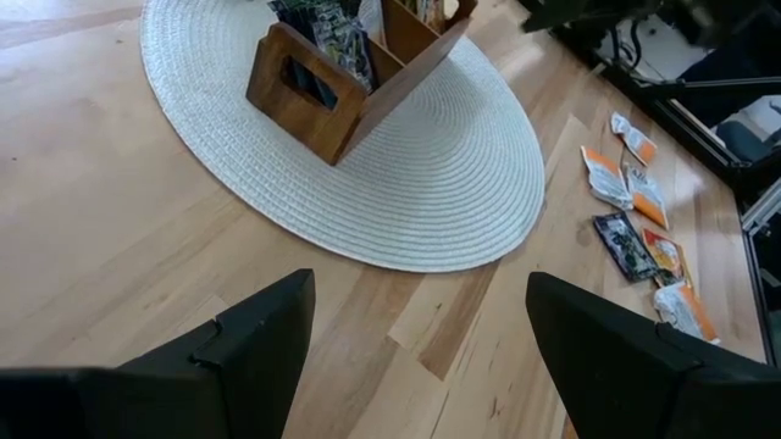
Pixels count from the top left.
1. you need to point at the tray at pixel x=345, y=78 - up or down in your camera picture?
Go up.
2. Determine whether the loose tea is within 0.2 metres of the end-effector fingertips. True or false?
False
3. how far till the fingertips are even with the tray
Approx. 0.159 metres.
4. What left-right shift would put the TCP in line with the tray?
Roughly 0.040 metres to the left for the tray.
